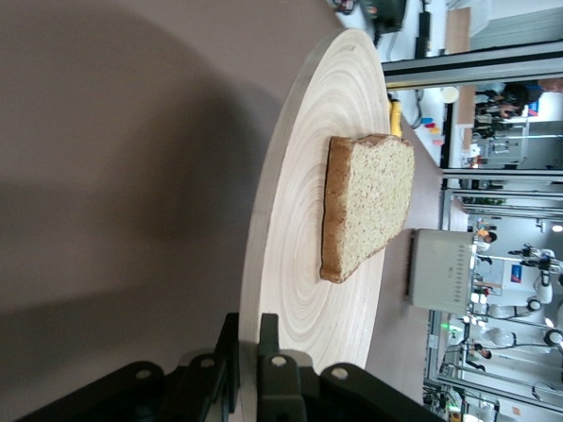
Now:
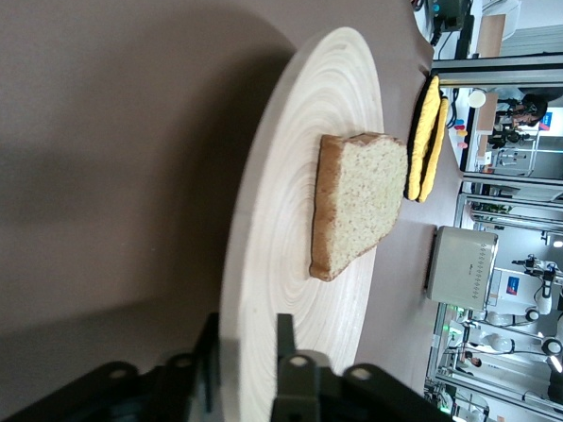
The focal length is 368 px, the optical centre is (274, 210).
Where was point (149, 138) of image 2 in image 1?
out of view
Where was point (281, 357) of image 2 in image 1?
on the gripper
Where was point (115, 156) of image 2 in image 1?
out of view
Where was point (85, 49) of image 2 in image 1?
out of view
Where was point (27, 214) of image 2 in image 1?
out of view
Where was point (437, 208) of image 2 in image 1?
[414, 209]
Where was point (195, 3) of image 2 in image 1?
out of view
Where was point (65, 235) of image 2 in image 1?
out of view
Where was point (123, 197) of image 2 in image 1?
out of view
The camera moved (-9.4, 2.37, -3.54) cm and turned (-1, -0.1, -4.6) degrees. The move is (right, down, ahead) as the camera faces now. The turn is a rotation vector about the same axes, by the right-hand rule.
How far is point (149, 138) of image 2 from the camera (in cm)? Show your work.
Match in image 1: out of view, so can't triangulate
Depth ≈ 17.1 cm
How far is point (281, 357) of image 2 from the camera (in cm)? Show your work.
Match in image 1: it moves with the camera, so can't triangulate
Depth ≈ 12.6 cm
